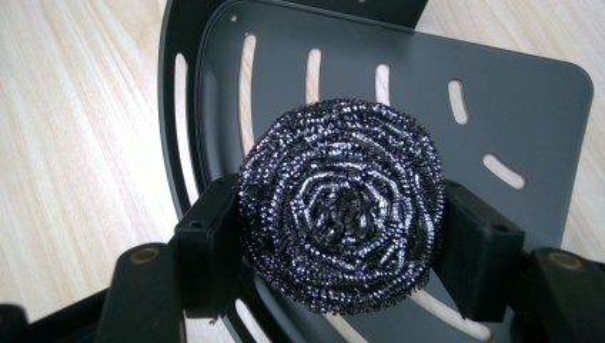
Check whether the distance from the camera to the round steel-wool scourer near (343, 215) is below 3 cm.
=> No.
The spot at pixel (330, 183) further away than the spot at pixel (532, 55)?
=> No.
Which one's nearer, the spot at pixel (209, 230) or the dark quarter-round shelf tray near (500, 92)?
=> spot at pixel (209, 230)
Please report the distance between the lens and the spot at pixel (77, 83). [centimeters] Leave out the unit.
=> 19.8
